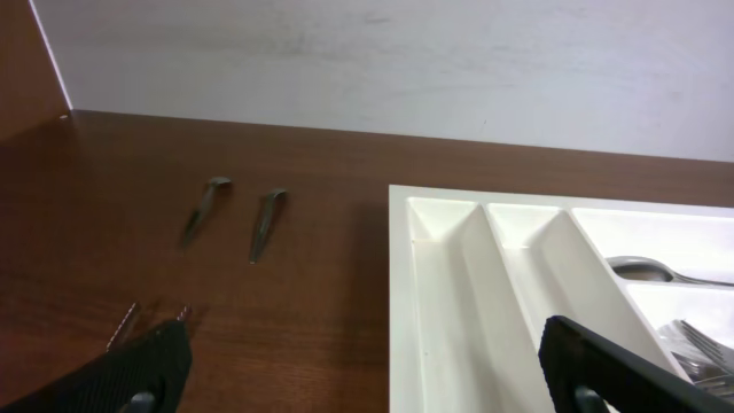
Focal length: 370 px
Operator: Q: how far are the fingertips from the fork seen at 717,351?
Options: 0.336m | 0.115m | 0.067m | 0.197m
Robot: 0.336m
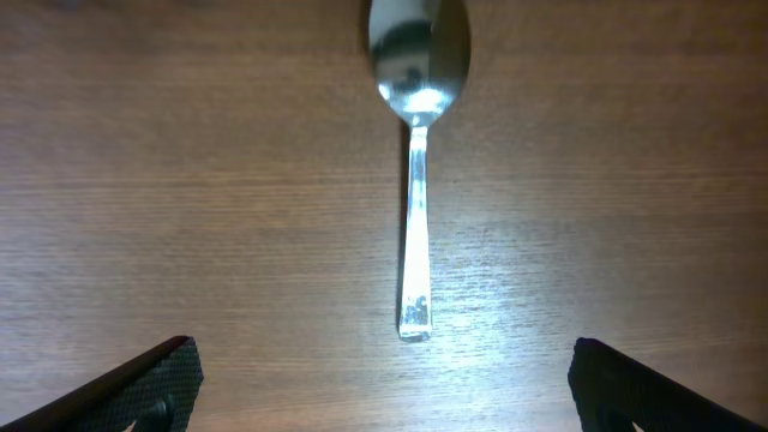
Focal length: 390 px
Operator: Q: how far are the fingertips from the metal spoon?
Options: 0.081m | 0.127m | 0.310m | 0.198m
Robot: 0.127m
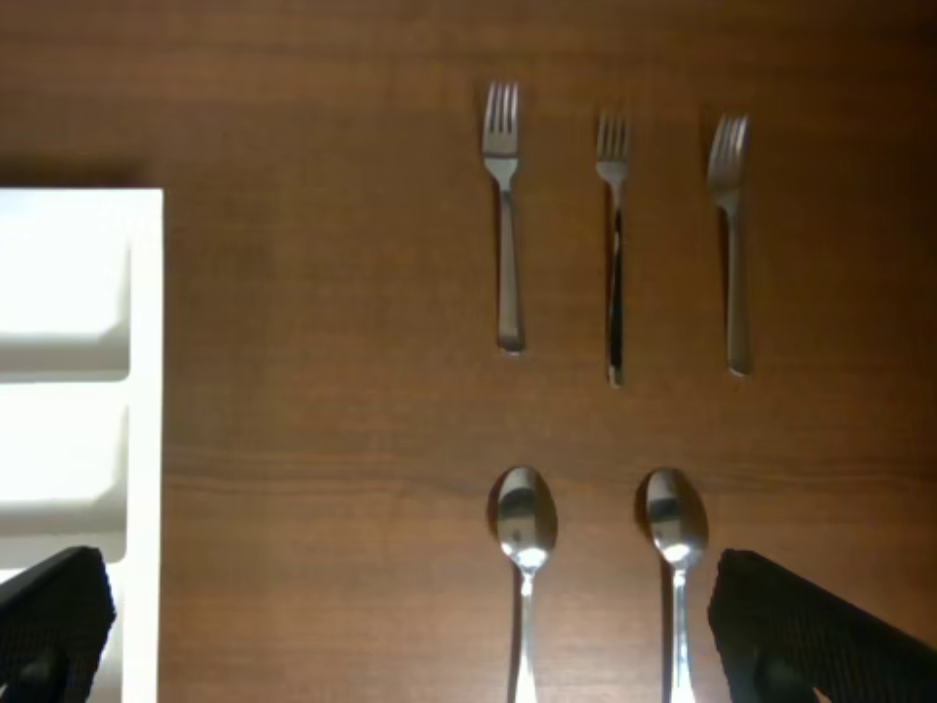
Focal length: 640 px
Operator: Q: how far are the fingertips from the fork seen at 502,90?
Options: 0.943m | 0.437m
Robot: 0.437m
